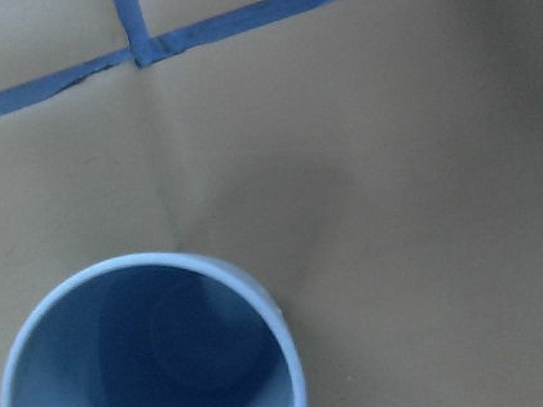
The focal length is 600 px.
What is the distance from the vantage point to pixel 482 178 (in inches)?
9.81

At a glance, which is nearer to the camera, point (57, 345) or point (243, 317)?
point (57, 345)

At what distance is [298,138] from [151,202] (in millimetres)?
67

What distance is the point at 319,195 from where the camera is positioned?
251 mm

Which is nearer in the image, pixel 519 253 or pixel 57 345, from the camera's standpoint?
pixel 57 345

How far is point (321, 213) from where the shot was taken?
251 mm

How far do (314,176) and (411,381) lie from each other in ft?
0.315

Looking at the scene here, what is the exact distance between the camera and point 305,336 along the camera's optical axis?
0.251 meters

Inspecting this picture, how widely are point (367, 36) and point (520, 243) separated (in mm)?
107

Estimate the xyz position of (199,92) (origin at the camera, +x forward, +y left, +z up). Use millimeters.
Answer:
(253, 30, 47)

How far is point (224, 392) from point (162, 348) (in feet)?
0.104

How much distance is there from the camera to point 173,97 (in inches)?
9.98

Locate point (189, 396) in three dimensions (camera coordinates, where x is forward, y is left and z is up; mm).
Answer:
(242, 34, -79)

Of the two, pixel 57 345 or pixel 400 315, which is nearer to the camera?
pixel 57 345

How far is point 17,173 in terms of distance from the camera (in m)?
0.255

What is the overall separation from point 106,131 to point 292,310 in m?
0.109

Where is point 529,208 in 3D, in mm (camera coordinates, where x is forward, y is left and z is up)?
(249, -107, -2)

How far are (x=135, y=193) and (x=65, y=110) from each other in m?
0.046

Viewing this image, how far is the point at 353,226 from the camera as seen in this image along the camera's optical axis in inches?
9.87

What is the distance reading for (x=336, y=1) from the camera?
0.252 metres

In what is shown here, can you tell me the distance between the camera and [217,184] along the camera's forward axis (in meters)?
0.253
